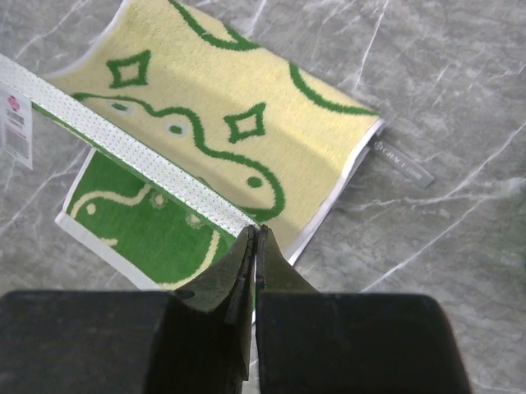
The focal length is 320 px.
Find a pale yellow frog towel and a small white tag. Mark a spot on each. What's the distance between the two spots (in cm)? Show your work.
Pale yellow frog towel: pixel (256, 127), depth ≈ 27.7 cm
Small white tag: pixel (15, 106), depth ≈ 19.3 cm
Gap across the image ≈ 14.3 cm
Depth gap = 27.7 - 19.3 = 8.4 cm
Distance = sqrt(gap across the image^2 + depth gap^2) = sqrt(14.3^2 + 8.4^2) = 16.6 cm
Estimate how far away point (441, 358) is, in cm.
3.0
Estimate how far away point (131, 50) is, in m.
0.28
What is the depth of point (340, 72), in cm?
28.6
